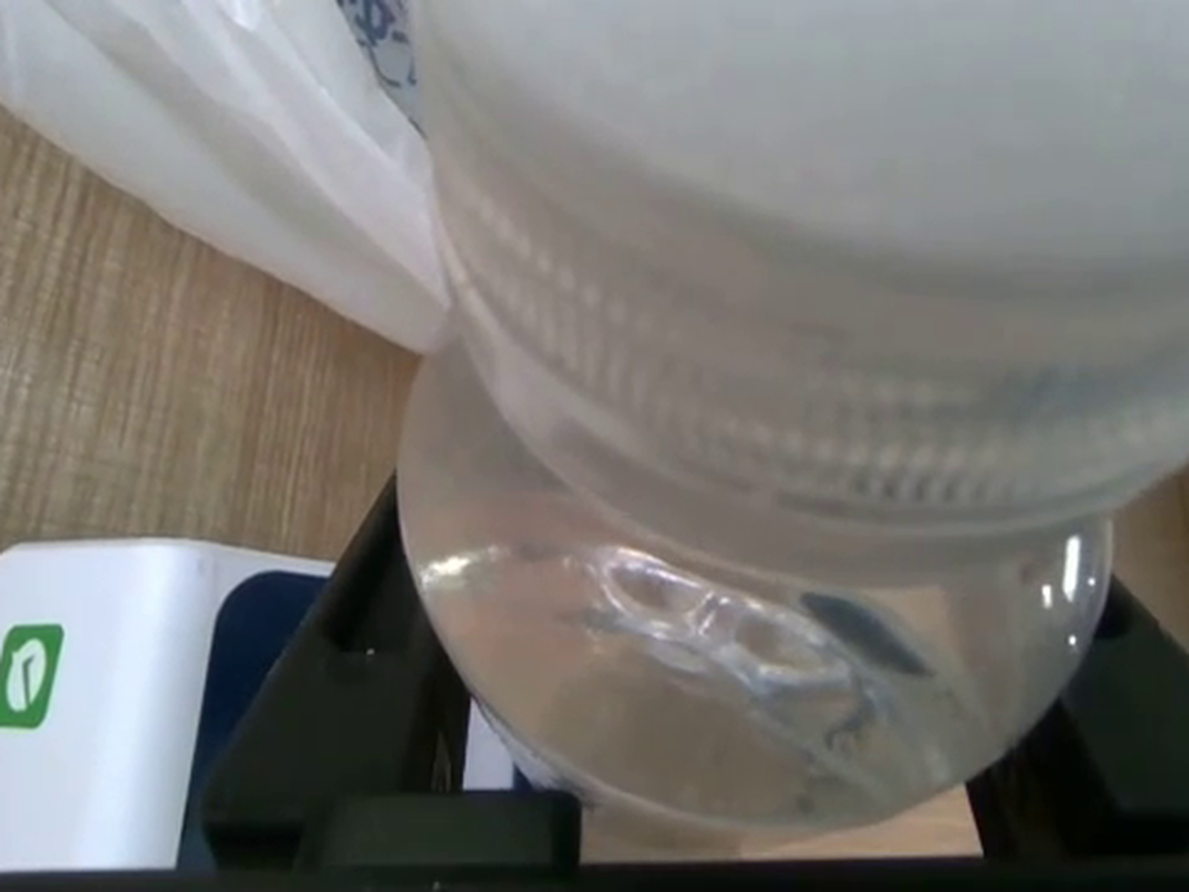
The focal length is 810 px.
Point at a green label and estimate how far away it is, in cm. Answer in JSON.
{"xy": [30, 647], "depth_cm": 14.3}
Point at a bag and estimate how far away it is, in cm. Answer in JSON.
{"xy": [216, 102], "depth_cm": 16.0}
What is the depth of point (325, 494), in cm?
23.2
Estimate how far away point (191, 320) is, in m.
0.203
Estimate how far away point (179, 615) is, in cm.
13.7
